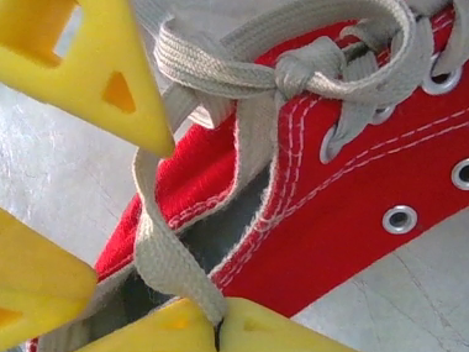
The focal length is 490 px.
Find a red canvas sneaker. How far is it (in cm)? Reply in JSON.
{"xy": [369, 110], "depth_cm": 9.8}
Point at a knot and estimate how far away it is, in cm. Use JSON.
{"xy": [295, 67], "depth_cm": 9.9}
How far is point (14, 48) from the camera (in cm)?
6.6
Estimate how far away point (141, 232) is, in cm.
8.4
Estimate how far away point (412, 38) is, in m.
0.091
